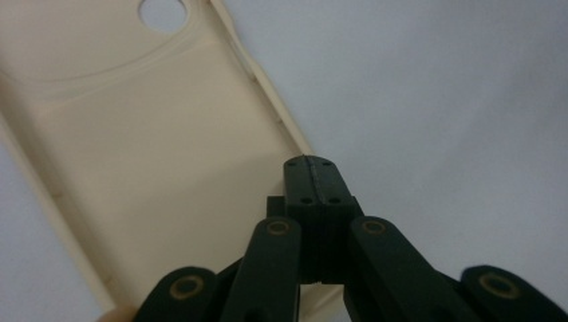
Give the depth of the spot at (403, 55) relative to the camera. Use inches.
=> about 5.4 inches
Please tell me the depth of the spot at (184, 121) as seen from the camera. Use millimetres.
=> about 109 millimetres
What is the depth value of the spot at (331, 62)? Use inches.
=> about 5.0 inches
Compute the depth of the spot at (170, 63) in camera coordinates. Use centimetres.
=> about 11.1 centimetres
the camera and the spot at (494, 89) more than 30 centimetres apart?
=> no
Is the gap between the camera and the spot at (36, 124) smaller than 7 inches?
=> yes
